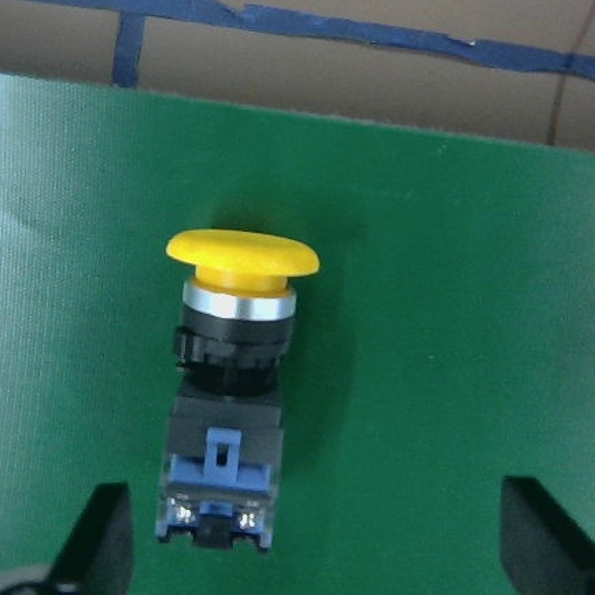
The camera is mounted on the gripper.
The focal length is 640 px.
<question>How far away from the fingertips is the yellow-capped button at pixel (232, 390)? Measure in inches.</question>
<answer>Around 1.3in</answer>
